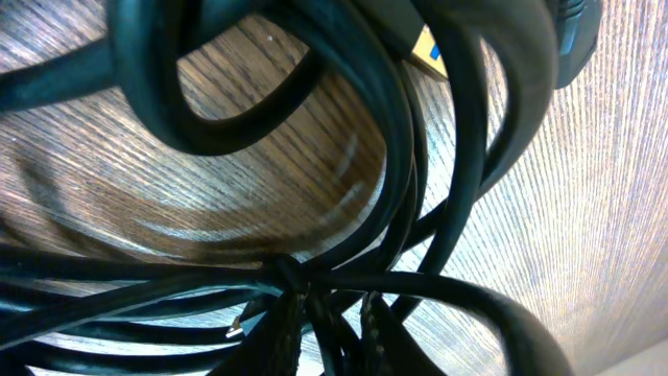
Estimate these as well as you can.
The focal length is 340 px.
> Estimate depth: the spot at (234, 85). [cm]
7.4
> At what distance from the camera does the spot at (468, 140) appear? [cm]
7.9
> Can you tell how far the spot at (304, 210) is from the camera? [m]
0.105
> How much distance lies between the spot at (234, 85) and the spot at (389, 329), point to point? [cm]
6.2
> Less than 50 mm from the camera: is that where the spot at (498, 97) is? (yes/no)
no
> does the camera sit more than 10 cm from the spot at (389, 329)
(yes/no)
no
